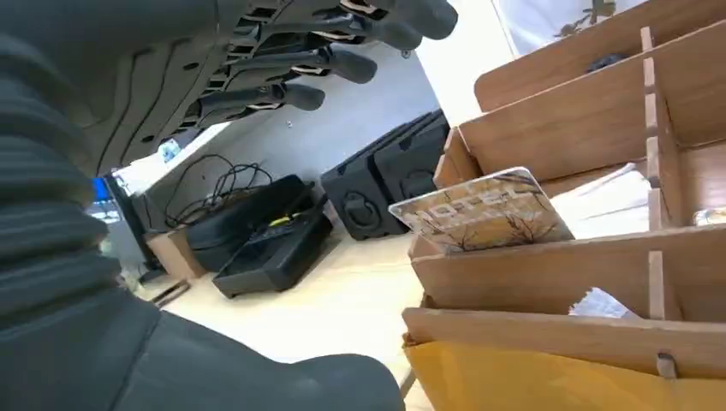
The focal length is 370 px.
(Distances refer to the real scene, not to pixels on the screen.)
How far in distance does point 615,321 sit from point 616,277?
23mm

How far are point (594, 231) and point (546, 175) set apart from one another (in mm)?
57

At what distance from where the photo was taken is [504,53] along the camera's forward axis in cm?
43.1

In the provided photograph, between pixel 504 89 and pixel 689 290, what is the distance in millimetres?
154

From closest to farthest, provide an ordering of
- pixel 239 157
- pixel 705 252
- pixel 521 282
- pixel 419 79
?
1. pixel 705 252
2. pixel 521 282
3. pixel 419 79
4. pixel 239 157

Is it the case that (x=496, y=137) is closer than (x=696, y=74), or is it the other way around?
(x=696, y=74)

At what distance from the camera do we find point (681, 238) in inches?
4.22

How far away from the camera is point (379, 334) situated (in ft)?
0.932

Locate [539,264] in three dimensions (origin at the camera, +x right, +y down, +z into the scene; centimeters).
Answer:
(6.3, 2.0, 13.8)

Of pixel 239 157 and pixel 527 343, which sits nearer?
pixel 527 343

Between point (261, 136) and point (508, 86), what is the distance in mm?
610

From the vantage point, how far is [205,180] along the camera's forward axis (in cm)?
88.5

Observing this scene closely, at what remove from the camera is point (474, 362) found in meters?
0.150

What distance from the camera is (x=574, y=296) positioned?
0.448 ft

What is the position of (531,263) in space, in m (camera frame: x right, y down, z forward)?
(0.061, 0.019, 0.140)

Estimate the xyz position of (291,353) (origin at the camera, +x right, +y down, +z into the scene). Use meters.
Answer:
(-0.071, 0.124, 0.324)

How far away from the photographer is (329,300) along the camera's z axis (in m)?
0.377

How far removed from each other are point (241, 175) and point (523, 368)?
78.4 centimetres

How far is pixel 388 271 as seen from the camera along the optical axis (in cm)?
37.3

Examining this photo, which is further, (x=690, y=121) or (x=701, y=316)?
(x=690, y=121)

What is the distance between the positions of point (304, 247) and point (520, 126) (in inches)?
13.51

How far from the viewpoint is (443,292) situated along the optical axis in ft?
0.572

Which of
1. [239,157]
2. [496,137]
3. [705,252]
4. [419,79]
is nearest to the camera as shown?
[705,252]
